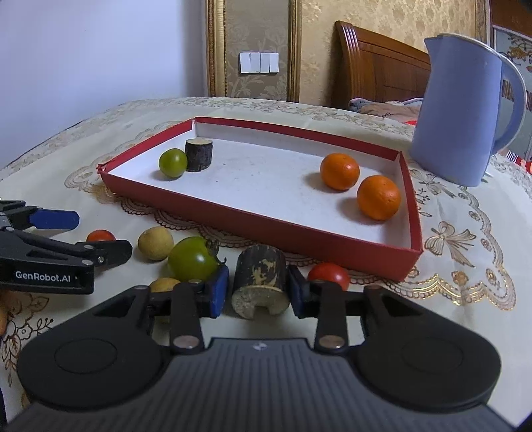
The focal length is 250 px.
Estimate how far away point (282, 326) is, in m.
0.138
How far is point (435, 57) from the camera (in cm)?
25.8
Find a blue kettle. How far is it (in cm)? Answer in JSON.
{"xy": [455, 143], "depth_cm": 27.1}
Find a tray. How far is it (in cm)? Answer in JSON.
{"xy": [263, 191], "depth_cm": 25.5}
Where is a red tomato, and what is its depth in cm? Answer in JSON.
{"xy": [329, 272], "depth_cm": 14.3}
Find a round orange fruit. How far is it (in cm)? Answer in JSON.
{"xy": [338, 168], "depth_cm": 24.4}
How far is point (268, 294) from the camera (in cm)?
12.0
